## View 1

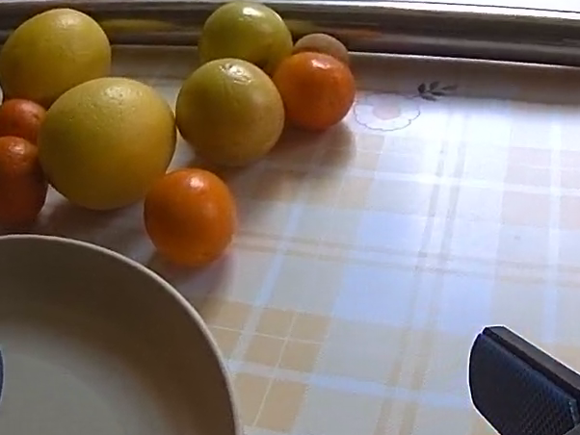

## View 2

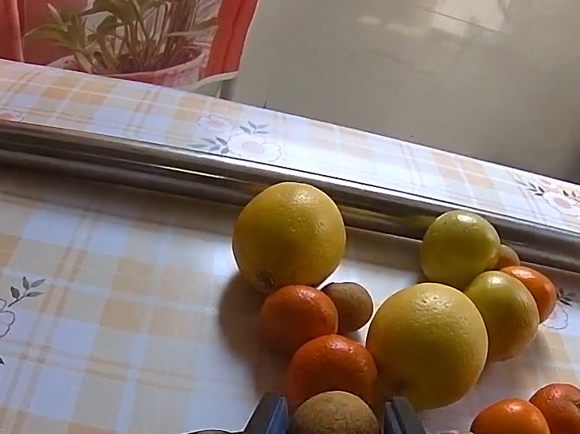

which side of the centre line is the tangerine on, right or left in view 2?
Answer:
right
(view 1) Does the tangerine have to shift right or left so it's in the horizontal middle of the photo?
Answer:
right
